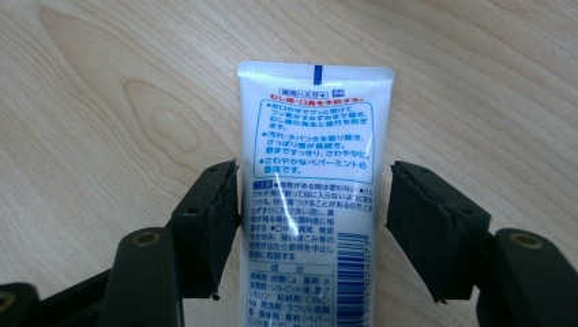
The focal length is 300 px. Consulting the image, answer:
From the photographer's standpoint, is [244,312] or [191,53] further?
[191,53]

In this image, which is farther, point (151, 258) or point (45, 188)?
point (45, 188)

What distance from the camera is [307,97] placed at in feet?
0.370

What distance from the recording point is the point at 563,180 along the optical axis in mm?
115

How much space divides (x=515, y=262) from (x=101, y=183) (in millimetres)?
141

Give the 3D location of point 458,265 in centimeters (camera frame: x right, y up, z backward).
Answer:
(4.0, -2.3, -6.8)

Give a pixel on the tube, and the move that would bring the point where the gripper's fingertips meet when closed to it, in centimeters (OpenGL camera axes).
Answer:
(315, 196), offset (0.0, -0.2, 1.8)

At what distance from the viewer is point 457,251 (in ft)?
0.221

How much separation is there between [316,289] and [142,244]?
5.0cm

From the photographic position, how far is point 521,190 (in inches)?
4.53

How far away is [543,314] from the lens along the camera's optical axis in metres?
0.047

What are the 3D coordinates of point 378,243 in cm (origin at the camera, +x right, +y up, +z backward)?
(3.6, -3.1, -11.6)

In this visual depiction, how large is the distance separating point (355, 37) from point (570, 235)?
0.114 m

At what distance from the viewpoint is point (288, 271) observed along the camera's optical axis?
0.088m

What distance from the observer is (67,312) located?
61 mm

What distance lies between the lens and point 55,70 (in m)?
0.132

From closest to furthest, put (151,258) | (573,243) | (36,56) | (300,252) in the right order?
(151,258) < (300,252) < (573,243) < (36,56)
